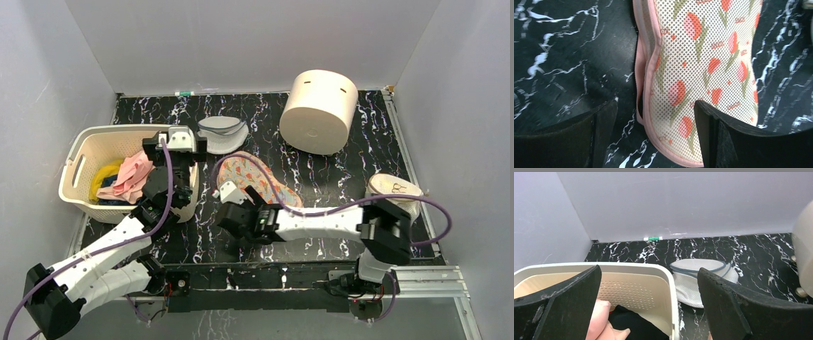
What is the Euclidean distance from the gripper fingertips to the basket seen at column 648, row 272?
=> 6.7 inches.
